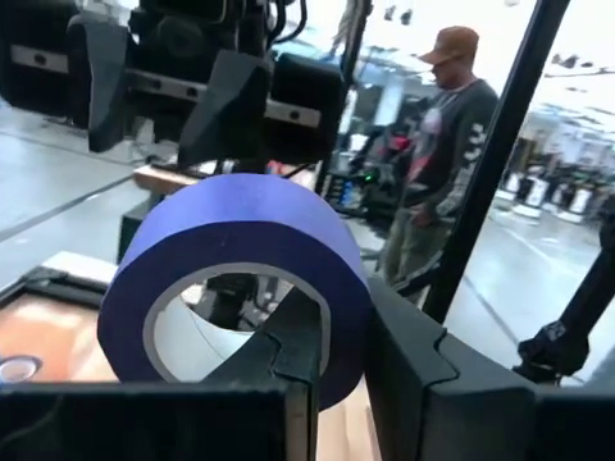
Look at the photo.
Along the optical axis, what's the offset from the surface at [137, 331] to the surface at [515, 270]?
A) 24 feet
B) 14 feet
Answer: B) 14 feet
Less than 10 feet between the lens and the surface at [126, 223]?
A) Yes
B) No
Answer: A) Yes
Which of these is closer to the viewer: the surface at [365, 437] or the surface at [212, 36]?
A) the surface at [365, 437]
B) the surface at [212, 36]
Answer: B) the surface at [212, 36]
